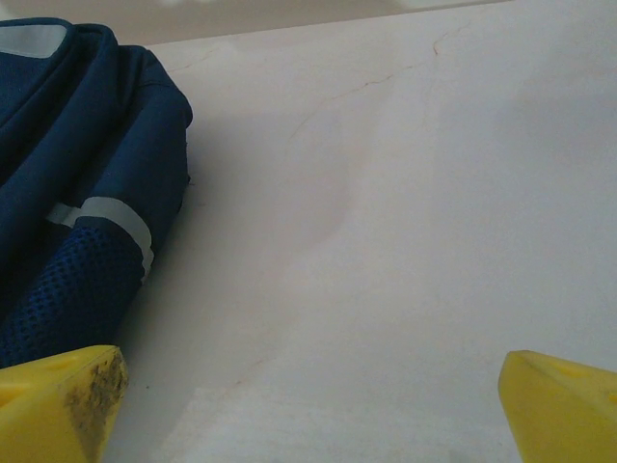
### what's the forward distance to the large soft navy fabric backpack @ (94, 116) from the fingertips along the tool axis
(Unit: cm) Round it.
12

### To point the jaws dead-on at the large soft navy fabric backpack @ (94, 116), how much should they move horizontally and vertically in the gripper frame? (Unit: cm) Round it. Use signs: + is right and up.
-11, 4

